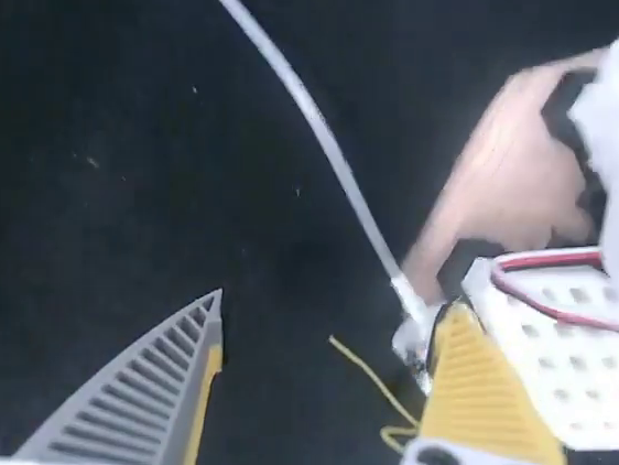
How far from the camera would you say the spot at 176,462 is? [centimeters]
Roughly 9 cm from the viewpoint.
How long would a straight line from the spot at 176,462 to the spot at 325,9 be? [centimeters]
Roughly 12 cm in a straight line.
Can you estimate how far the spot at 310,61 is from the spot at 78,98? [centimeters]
About 7 cm apart.
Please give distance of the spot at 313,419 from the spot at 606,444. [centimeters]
Approximately 8 cm.
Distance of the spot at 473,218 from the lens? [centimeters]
That's 15 cm.
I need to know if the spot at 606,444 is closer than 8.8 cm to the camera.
no
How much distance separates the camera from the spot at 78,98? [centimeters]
14 cm from the camera.
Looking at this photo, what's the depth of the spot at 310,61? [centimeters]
About 14 cm.
